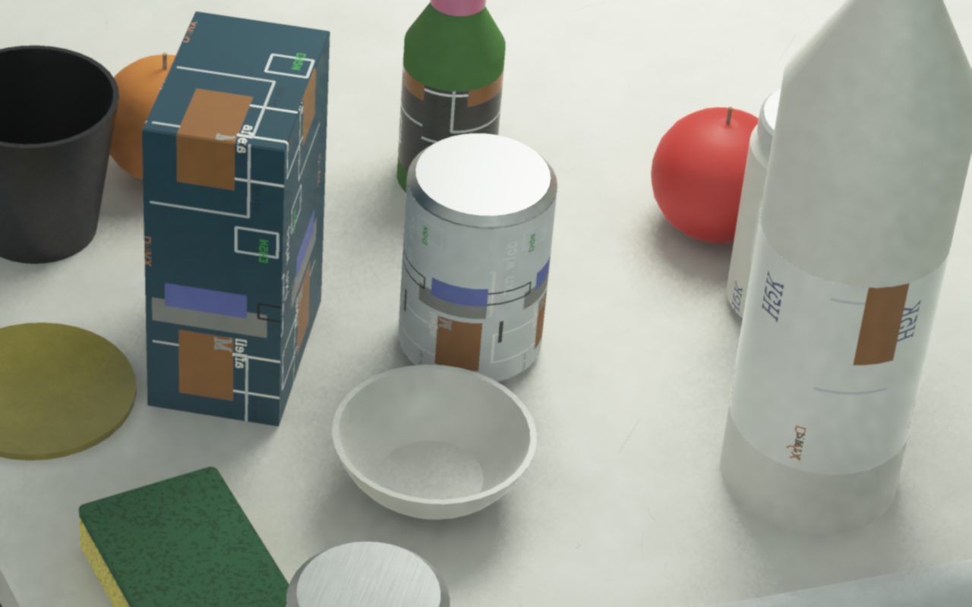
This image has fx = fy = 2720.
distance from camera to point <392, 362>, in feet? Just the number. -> 4.6
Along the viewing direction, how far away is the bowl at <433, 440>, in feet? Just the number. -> 4.4
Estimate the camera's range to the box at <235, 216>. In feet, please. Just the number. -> 4.2
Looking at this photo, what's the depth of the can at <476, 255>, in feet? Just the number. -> 4.3
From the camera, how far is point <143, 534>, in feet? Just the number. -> 4.1
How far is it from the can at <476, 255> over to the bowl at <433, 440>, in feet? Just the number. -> 0.3
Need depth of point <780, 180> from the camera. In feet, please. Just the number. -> 4.0
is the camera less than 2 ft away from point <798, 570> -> nope
